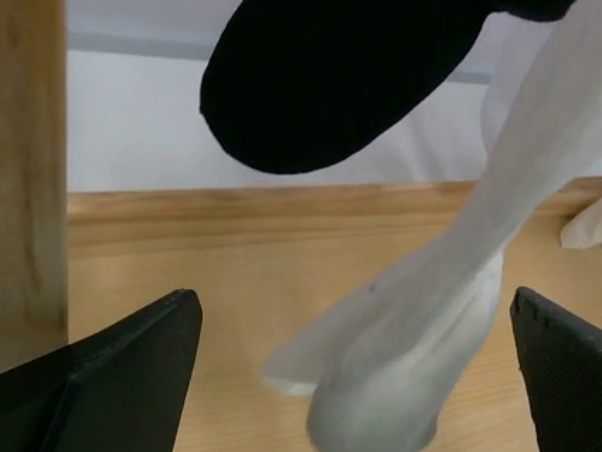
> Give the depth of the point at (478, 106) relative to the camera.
0.560 m
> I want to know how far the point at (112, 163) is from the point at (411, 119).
0.270 m
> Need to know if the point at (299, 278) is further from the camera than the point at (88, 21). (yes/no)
no
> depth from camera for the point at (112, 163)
0.384 m
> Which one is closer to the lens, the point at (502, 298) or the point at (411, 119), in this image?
the point at (502, 298)
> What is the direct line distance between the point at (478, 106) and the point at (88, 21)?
0.368 m
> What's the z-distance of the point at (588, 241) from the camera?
0.470 m
